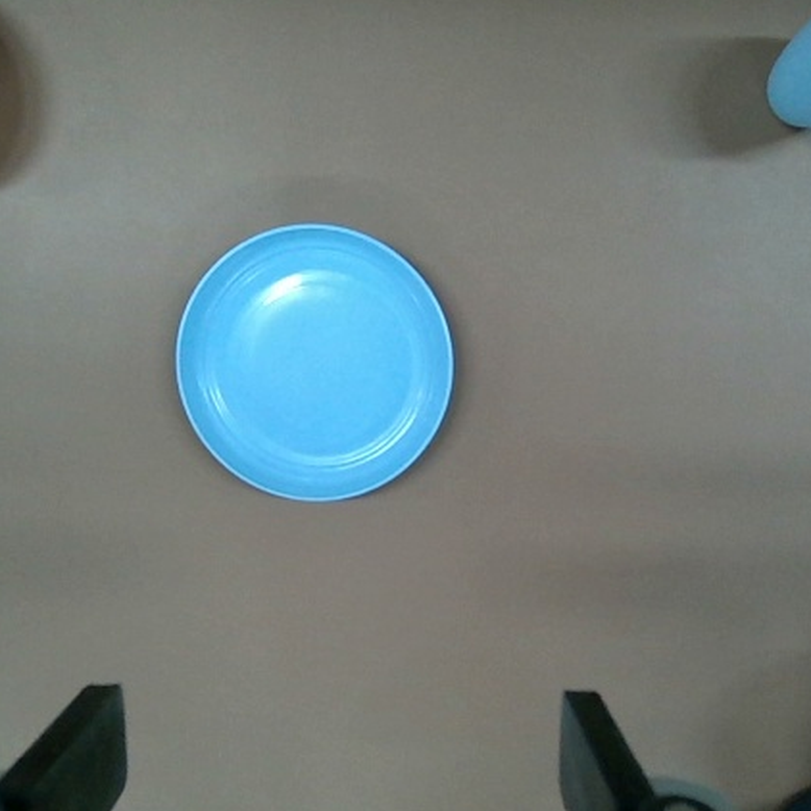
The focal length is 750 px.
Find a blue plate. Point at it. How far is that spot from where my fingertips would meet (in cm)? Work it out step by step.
Where the fingertips would meet: at (349, 708), depth ≈ 16.4 cm
Blue plate: at (314, 352), depth ≈ 54.7 cm
Ahead = object depth - fingertip depth = 54.7 - 16.4 = 38.3 cm
Right of the fingertips ≈ -5.1 cm
Down from the fingertips ≈ -12.2 cm
Total distance = √(ahead² + right² + down²) = √(38.3² + (-5.1)² + (-12.2)²) = 40.5 cm
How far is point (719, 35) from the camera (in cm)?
50.3
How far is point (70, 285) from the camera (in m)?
0.550
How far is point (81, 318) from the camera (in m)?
0.555
